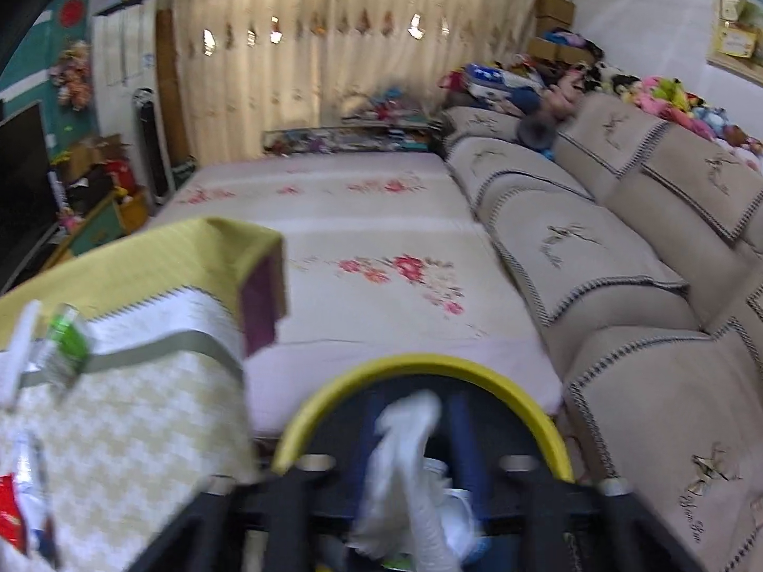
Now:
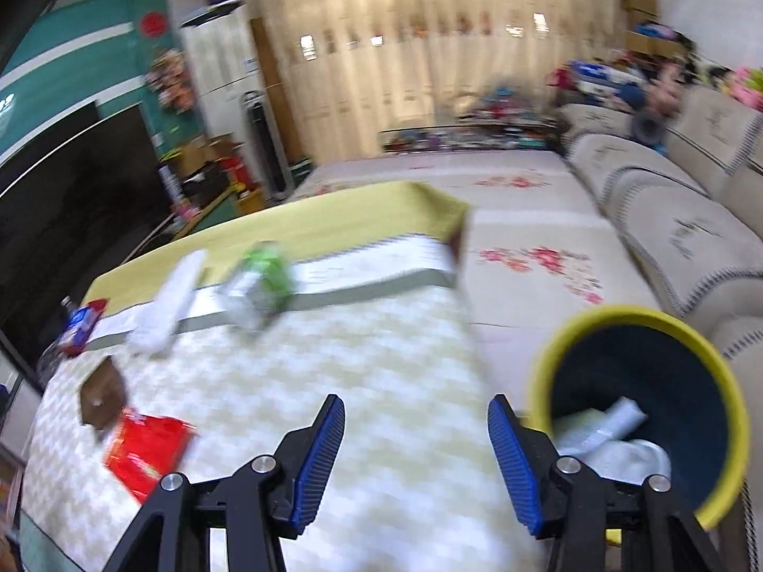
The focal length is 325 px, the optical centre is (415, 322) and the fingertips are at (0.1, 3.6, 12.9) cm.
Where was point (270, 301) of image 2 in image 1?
[68, 366]
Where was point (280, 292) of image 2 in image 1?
[75, 357]
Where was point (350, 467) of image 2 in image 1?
[115, 529]
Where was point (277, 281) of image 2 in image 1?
[72, 346]
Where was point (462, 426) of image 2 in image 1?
[183, 503]
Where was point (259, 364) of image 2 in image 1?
[64, 426]
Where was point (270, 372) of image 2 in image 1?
[70, 436]
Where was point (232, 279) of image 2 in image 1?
[43, 342]
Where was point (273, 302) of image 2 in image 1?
[71, 367]
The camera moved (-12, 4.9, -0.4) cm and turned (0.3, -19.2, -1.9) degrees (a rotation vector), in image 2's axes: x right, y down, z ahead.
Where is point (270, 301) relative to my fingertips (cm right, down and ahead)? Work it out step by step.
In image 1: (68, 366)
Lens distortion: too large to triangulate
Depth by eye ≈ 26.3 cm
Right of the camera ≈ -12.6 cm
Down from the camera ≈ -1.8 cm
From the fingertips = (right, down, depth) − fingertips = (-12.6, -1.8, 26.3) − (0.1, 3.6, 12.9) = (-12.7, -5.4, 13.4) cm
Between the fingers? no
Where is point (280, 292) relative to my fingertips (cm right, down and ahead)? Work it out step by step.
In image 1: (75, 357)
Lens distortion: too large to triangulate
Depth by eye ≈ 26.9 cm
Right of the camera ≈ -12.0 cm
Down from the camera ≈ -2.6 cm
From the fingertips = (right, down, depth) − fingertips = (-12.0, -2.6, 26.9) − (0.1, 3.6, 12.9) = (-12.1, -6.2, 14.0) cm
Between the fingers? no
